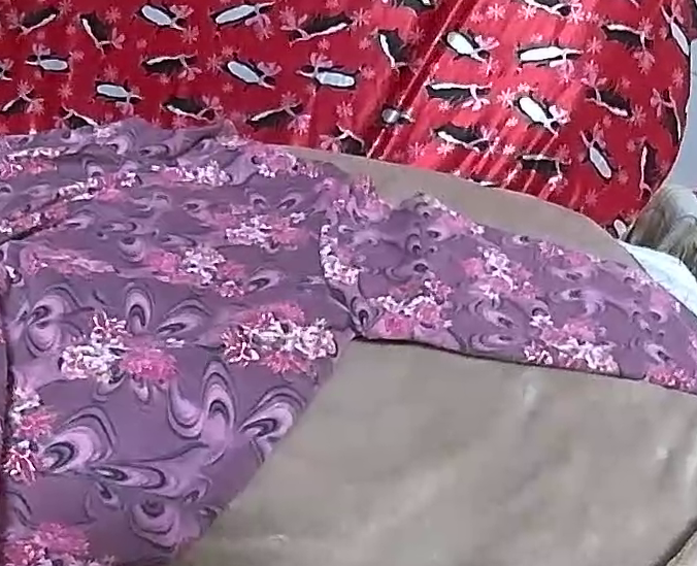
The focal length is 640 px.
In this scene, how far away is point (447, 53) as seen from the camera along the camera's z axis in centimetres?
58.7

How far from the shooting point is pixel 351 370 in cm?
32.1

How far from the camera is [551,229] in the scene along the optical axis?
0.518 metres

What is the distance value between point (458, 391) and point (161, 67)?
1.557 ft

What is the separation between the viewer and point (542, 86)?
591mm

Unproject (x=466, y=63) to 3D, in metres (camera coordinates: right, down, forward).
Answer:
(0.118, -0.219, 0.590)

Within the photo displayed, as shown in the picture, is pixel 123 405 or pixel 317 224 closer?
pixel 123 405

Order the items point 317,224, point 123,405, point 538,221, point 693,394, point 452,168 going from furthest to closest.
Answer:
point 452,168 > point 538,221 > point 317,224 > point 693,394 > point 123,405

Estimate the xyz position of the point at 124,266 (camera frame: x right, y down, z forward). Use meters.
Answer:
(-0.133, -0.014, 0.367)

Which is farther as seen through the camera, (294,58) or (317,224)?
(294,58)

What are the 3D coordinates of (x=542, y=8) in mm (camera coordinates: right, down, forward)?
(191, -275, 556)

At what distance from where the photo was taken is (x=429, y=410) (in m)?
0.307

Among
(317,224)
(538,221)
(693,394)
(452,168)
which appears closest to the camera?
(693,394)

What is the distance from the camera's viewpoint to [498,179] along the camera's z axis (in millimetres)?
643

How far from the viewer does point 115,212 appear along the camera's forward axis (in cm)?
41.8

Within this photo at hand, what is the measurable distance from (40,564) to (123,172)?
337 mm

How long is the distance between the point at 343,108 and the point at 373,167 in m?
0.098

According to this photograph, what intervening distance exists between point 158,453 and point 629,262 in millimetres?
402

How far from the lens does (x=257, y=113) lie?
0.635 meters

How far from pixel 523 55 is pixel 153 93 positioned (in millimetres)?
370

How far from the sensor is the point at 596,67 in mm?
575

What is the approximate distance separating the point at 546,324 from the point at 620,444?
3.85 inches
